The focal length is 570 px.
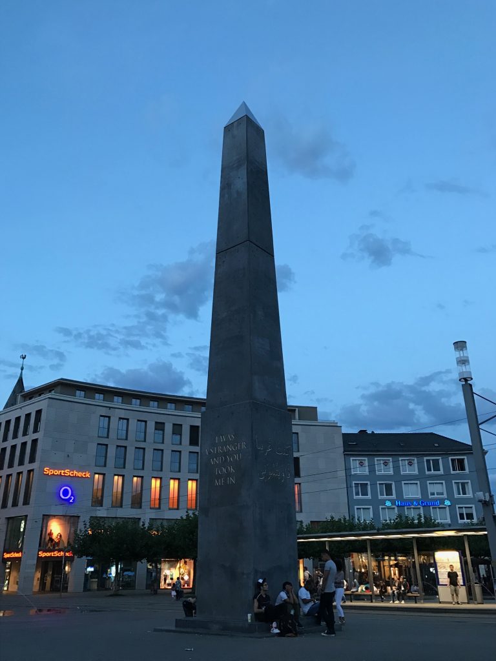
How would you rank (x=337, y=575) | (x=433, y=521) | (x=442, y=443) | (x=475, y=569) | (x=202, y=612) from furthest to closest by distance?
(x=442, y=443) > (x=433, y=521) > (x=475, y=569) > (x=337, y=575) > (x=202, y=612)

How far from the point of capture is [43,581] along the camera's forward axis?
55.0 m

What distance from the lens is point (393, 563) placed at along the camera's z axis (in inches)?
2030

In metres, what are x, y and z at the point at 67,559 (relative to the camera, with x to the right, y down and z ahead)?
(-17.62, 22.35, 55.31)

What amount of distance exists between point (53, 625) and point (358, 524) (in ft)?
149

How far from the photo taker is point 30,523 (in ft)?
181

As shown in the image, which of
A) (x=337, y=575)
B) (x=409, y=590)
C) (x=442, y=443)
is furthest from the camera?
(x=442, y=443)

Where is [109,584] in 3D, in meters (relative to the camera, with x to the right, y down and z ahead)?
(-14.07, 25.81, 57.53)

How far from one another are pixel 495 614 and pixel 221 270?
665 inches

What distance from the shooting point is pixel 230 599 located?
13.1 metres

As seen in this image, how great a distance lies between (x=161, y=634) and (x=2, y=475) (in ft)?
183

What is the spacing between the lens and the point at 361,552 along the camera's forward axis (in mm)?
45188

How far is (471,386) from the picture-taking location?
20547mm

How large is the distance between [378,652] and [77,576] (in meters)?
52.7

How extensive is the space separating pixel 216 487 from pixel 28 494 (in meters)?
49.0

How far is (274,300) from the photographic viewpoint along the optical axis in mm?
16656

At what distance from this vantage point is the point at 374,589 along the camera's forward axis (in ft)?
126

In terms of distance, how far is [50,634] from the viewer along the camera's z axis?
12258mm

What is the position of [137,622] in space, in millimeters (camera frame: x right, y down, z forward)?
(-3152, 8366, 16219)

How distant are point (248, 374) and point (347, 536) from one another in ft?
66.7

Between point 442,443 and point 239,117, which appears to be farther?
point 442,443

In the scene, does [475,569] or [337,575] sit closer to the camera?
[337,575]

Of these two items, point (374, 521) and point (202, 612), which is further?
point (374, 521)
